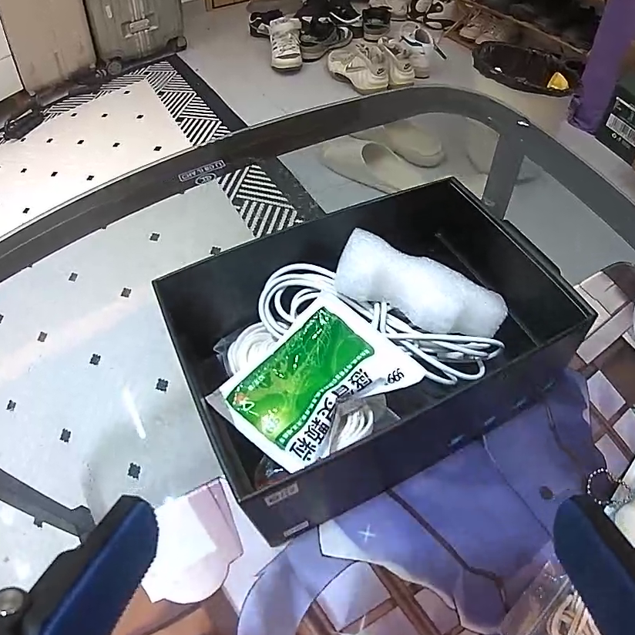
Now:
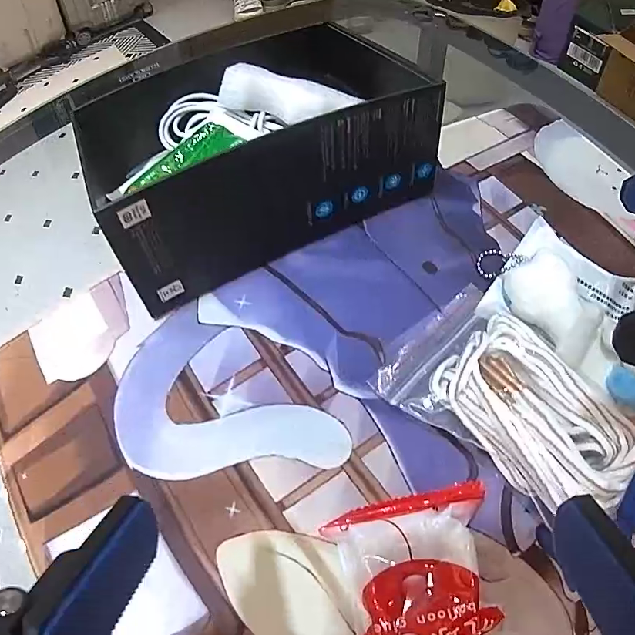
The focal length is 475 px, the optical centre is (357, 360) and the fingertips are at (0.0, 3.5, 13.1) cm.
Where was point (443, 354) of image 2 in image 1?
[560, 596]
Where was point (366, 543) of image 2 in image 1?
out of view
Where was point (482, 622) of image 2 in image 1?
out of view
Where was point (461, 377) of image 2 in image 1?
[577, 625]
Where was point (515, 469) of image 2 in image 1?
out of view
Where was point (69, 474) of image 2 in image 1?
out of view
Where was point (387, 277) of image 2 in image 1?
[507, 505]
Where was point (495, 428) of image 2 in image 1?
out of view
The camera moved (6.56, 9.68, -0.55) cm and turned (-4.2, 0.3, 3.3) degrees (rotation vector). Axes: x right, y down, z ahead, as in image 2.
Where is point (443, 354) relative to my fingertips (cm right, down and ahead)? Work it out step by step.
Match in image 1: (560, 596)
Lens distortion: too large to triangulate
Estimated depth ≈ 20.8 cm
Right of the camera = (x − centre x) × depth ÷ focal length = (443 − 357) × 20.8 ÷ 475 = 3.8 cm
Down from the camera = (y − centre y) × depth ÷ focal length = (354 − 360) × 20.8 ÷ 475 = -0.3 cm
Offset = (right, down, depth) − fingertips = (3.8, -0.3, 20.8) − (0.0, 3.5, 13.1) = (3.8, -3.8, 7.7) cm
Between the fingers? no
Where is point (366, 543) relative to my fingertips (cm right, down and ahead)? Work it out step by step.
Match in image 1: out of view, so can't triangulate
Estimated depth ≈ 16.0 cm
Right of the camera ≈ 0.3 cm
Down from the camera ≈ 6.5 cm
Offset = (right, down, depth) − fingertips = (0.3, 6.5, 16.0) − (0.0, 3.5, 13.1) = (0.3, 3.0, 2.9) cm
Between the fingers? no
